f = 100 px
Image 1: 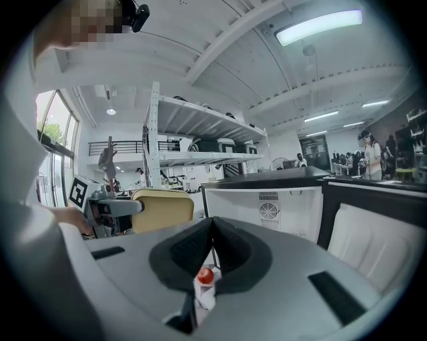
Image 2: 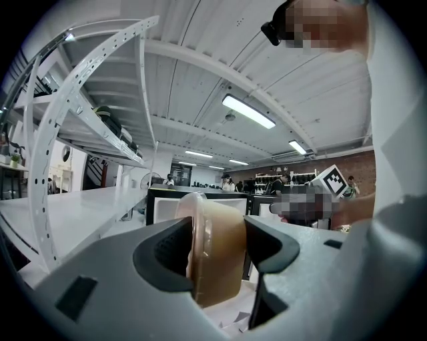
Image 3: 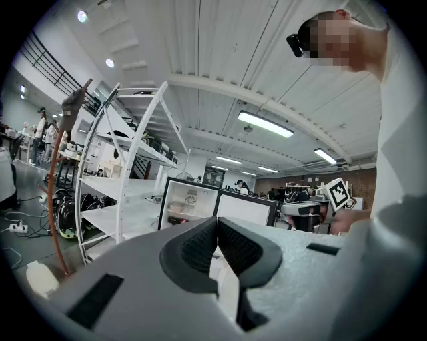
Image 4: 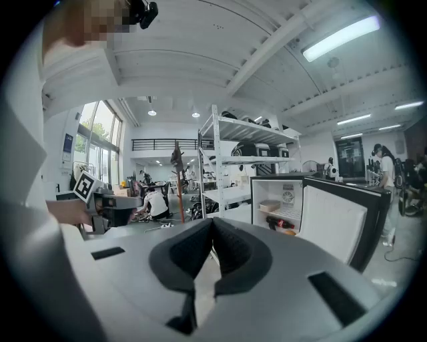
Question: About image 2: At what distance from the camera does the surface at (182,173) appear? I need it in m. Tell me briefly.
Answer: About 4.69m from the camera.

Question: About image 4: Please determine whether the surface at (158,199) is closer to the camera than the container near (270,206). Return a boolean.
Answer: False

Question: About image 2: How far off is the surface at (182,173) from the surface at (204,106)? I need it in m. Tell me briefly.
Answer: Looks like 3.39m.

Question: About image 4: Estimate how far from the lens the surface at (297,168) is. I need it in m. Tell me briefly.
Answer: Estimated at 3.90m.

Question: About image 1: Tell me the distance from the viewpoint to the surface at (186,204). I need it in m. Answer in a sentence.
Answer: The surface at (186,204) sits about 0.26m away.

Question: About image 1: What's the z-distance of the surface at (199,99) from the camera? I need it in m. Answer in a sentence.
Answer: I'd estimate 1.68m.

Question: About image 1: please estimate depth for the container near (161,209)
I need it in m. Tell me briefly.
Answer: Roughly 0.22m.

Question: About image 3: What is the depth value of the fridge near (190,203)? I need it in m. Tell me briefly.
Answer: 0.92m.

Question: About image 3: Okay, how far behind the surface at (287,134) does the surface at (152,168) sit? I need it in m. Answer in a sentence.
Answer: Depth difference is 3.40m.

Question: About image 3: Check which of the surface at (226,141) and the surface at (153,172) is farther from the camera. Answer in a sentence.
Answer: I think the surface at (153,172).

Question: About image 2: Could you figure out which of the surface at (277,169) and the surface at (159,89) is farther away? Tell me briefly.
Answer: The surface at (277,169), I'd say.

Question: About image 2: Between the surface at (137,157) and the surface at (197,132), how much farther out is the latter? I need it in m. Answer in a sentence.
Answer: The surface at (197,132) is farther by 2.13m.

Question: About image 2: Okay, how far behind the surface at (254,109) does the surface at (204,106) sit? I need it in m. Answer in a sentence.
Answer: The surface at (204,106) is farther by 0.51m.

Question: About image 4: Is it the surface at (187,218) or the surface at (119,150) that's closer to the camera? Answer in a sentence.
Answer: The surface at (187,218) is closer.

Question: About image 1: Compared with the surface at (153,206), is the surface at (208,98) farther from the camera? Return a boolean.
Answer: True

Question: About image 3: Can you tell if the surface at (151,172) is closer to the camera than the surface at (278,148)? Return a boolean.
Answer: False

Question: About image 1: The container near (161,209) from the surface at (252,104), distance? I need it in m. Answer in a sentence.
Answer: My estimate is 3.03m.

